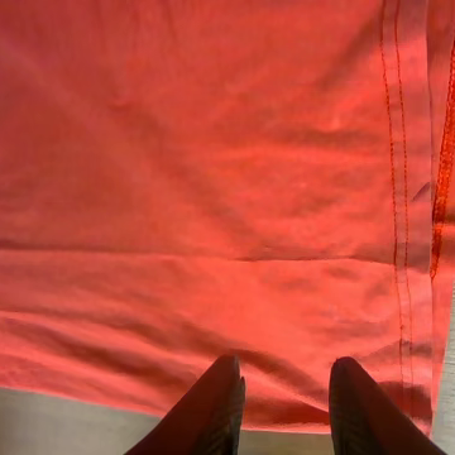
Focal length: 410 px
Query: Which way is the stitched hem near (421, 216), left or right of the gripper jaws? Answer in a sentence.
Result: The answer is right.
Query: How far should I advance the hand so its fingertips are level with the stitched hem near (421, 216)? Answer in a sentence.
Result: That'd be 131 mm.
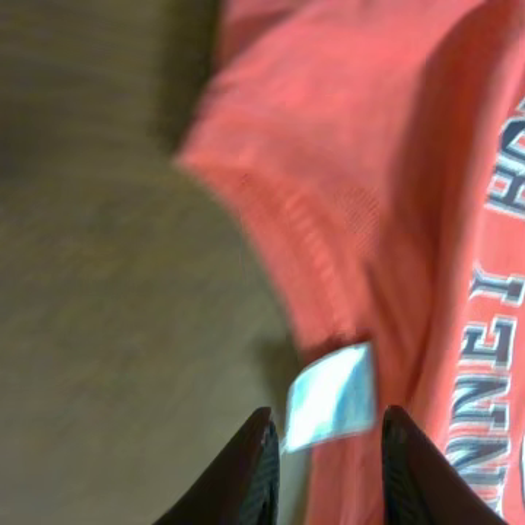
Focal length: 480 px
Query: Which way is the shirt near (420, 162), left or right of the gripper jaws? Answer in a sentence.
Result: The answer is right.
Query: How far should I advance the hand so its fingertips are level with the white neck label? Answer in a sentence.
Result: That'd be 60 mm.
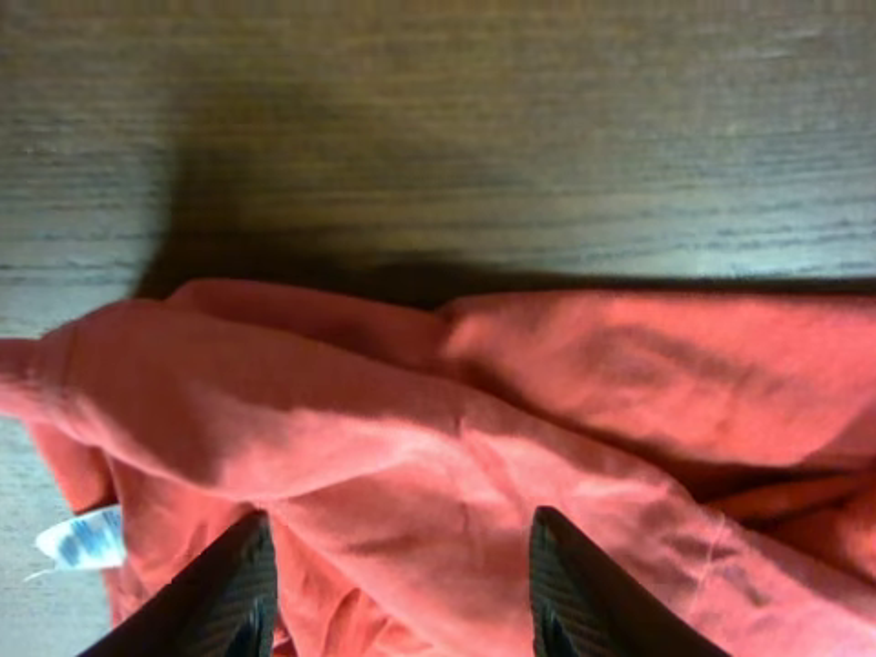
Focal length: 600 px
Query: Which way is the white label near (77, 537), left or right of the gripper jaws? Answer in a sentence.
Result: The answer is left.
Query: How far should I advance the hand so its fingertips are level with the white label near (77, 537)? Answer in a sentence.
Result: That'd be 61 mm.
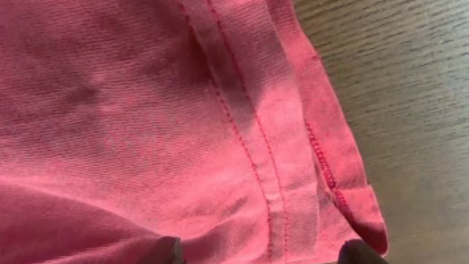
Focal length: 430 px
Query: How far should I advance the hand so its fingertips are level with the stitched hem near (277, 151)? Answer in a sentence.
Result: That'd be 35 mm.
